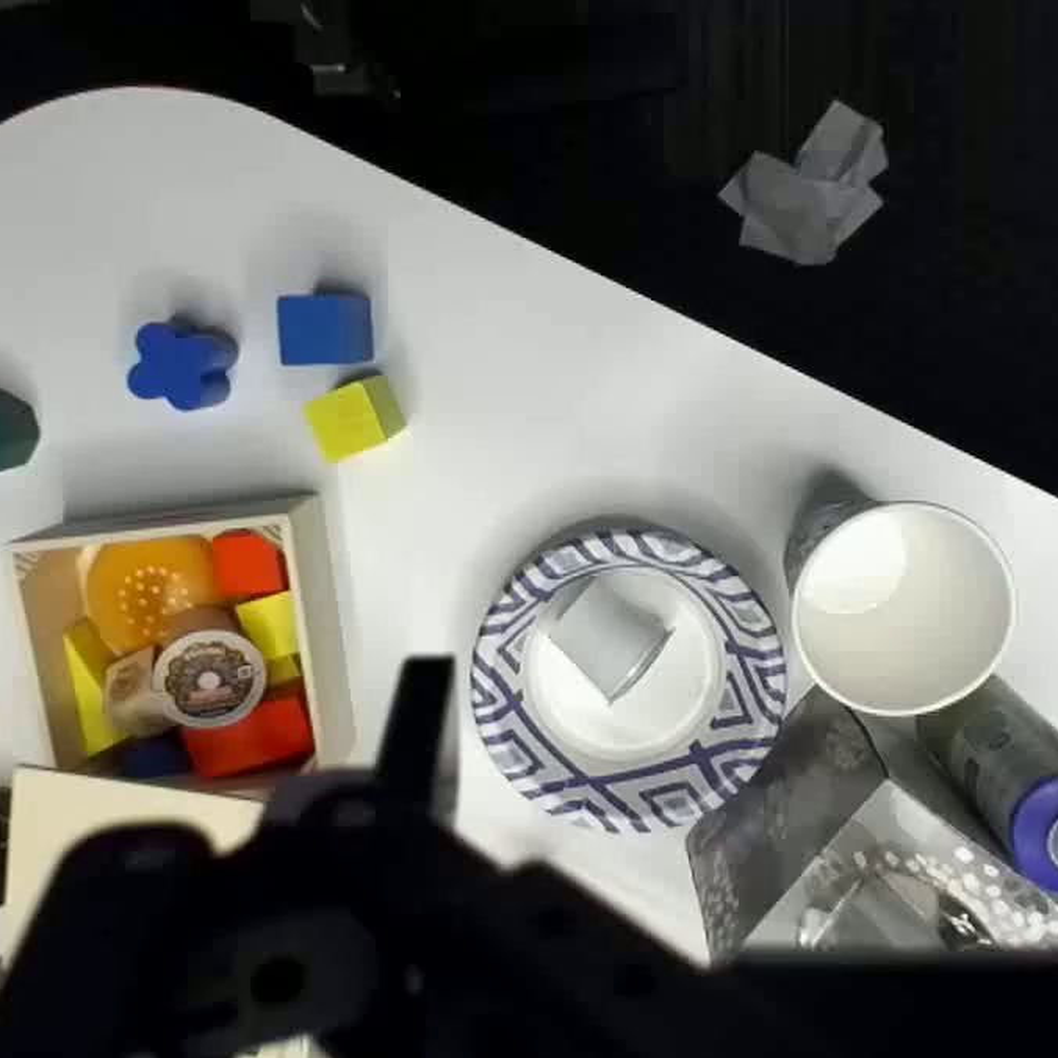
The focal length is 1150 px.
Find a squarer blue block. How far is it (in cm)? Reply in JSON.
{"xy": [326, 318], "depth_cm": 49.6}
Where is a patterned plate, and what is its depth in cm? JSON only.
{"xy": [645, 795], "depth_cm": 57.1}
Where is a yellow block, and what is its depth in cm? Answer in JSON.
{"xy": [354, 417], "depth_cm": 50.4}
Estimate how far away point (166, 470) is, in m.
0.570
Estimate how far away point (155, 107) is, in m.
0.535
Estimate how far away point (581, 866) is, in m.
0.610
